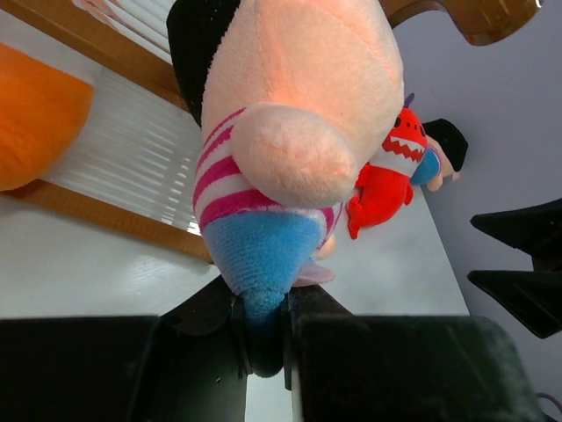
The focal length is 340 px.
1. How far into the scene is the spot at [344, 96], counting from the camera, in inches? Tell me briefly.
From the viewpoint of this photo, the spot at [344, 96] is 5 inches away.
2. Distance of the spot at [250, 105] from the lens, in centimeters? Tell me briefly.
The depth of the spot at [250, 105] is 11 centimeters.
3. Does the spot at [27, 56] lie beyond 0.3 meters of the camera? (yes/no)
no
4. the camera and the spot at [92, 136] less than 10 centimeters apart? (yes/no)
no
